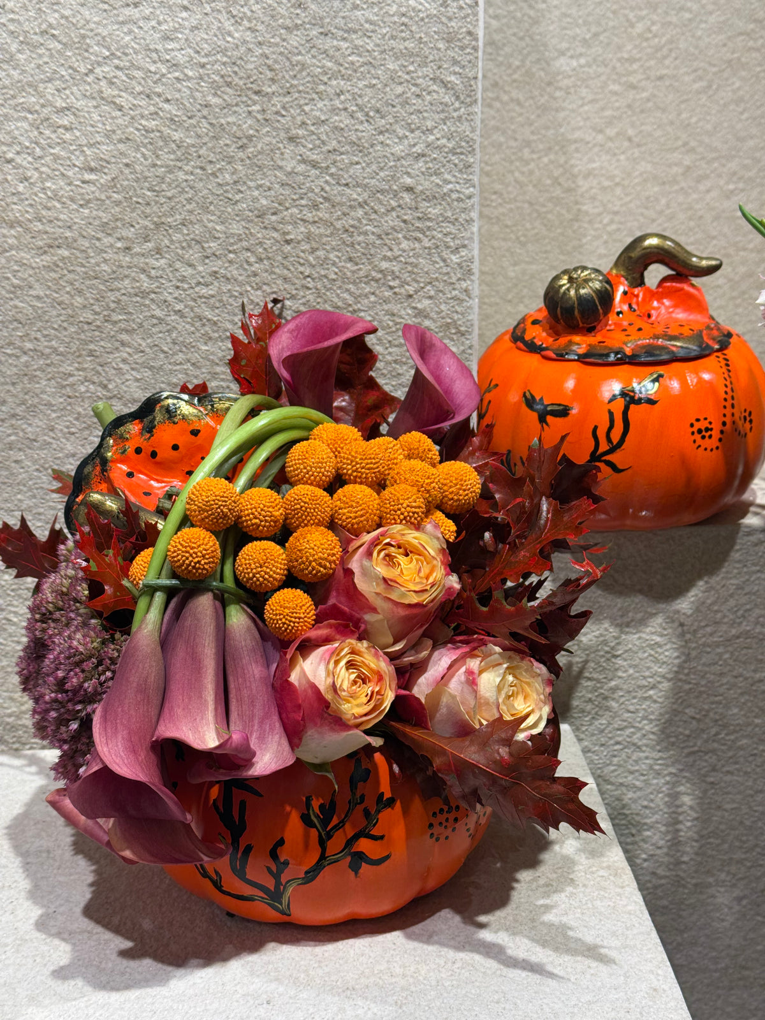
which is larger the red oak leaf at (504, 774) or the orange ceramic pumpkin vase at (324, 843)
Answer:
the orange ceramic pumpkin vase
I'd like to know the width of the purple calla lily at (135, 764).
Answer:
63 mm
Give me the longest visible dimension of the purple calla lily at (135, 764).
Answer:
134 mm
